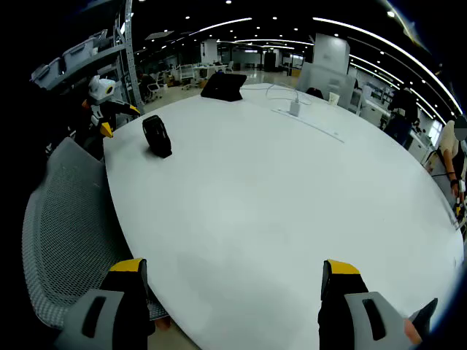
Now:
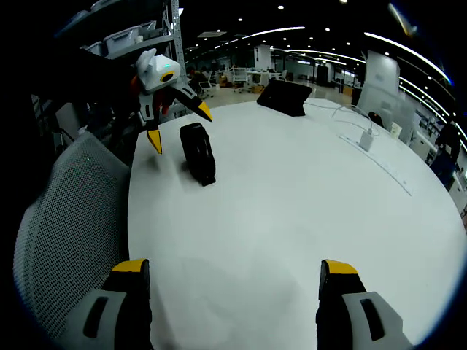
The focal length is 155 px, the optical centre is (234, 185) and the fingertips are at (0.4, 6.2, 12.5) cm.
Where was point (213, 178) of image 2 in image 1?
[170, 151]
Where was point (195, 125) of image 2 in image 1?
[152, 117]
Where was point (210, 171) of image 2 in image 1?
[167, 147]
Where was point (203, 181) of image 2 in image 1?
[163, 154]
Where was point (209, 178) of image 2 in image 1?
[167, 151]
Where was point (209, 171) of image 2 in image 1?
[167, 147]
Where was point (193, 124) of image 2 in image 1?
[151, 116]
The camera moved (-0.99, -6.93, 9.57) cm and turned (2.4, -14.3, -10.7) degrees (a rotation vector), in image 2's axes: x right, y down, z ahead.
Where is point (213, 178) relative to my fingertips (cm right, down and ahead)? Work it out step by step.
Same point in image 1: (170, 151)
Lens distortion: too large to triangulate
Depth ≈ 26.1 cm
Right of the camera = (x − centre x) × depth / focal length = (213 − 234) × 26.1 / 155 = -3.5 cm
Down from the camera = (y − centre y) × depth / focal length = (178 − 185) × 26.1 / 155 = -1.2 cm
Offset = (right, down, depth) − fingertips = (-3.5, -1.2, 26.1) − (0.4, 6.2, 12.5) = (-3.9, -7.4, 13.6) cm
Between the fingers? no
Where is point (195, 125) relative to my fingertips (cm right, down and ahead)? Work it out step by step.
Same point in image 1: (152, 117)
Lens distortion: too large to triangulate
Depth ≈ 25.6 cm
Right of the camera ≈ -7.0 cm
Down from the camera ≈ -10.6 cm
Offset = (right, down, depth) − fingertips = (-7.0, -10.6, 25.6) − (0.4, 6.2, 12.5) = (-7.4, -16.8, 13.1) cm
Between the fingers? no
